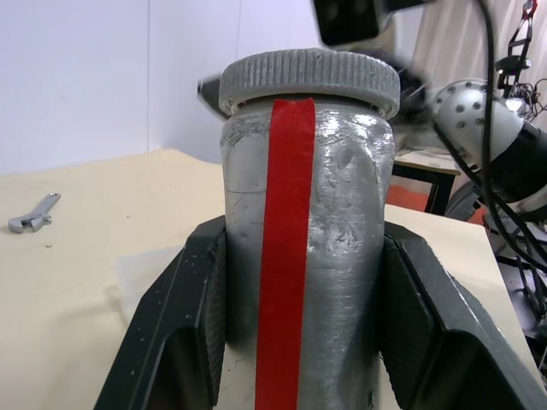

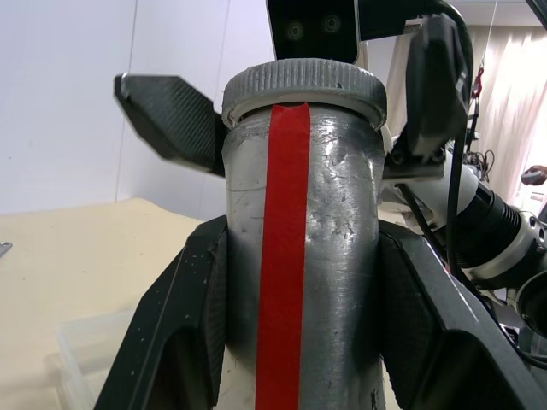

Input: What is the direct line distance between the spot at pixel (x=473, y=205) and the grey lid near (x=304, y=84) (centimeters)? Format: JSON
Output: {"answer_cm": 22.1}
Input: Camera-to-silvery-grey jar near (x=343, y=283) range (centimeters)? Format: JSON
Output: {"answer_cm": 7.4}
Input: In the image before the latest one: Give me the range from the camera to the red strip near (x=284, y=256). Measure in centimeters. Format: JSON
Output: {"answer_cm": 6.9}
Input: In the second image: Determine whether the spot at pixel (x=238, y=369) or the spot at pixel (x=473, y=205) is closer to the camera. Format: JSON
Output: {"answer": "spot at pixel (x=238, y=369)"}
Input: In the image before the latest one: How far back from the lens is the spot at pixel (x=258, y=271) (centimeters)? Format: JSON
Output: {"answer_cm": 7.4}
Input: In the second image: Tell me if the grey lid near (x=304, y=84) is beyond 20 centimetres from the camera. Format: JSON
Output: {"answer": false}
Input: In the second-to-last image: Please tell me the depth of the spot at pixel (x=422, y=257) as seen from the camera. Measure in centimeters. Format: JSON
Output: {"answer_cm": 7.2}
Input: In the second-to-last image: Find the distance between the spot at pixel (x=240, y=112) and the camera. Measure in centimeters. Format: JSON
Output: {"answer_cm": 8.1}
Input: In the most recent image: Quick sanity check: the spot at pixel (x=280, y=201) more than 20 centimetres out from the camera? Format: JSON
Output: {"answer": false}
